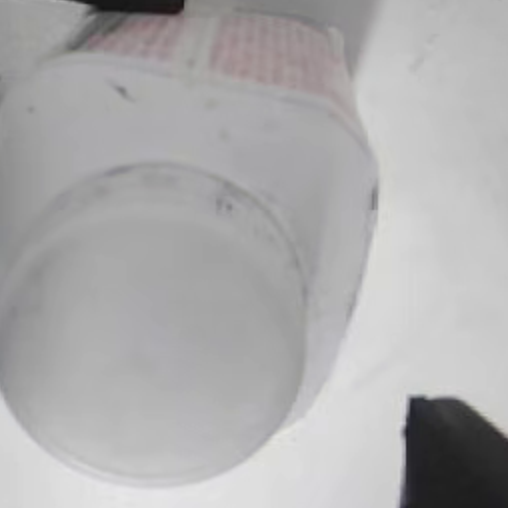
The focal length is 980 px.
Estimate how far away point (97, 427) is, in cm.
12.2
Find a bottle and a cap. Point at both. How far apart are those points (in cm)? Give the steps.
Bottle: pixel (331, 187), depth ≈ 13.4 cm
Cap: pixel (143, 325), depth ≈ 11.6 cm
Offset in the image plane ≈ 3.1 cm
Depth offset = 13.4 - 11.6 = 1.8 cm
Distance = sqrt(offset in the image plane^2 + depth offset^2) = sqrt(3.1^2 + 1.8^2) = 3.6 cm
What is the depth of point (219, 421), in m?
0.120
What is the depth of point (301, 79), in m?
0.144
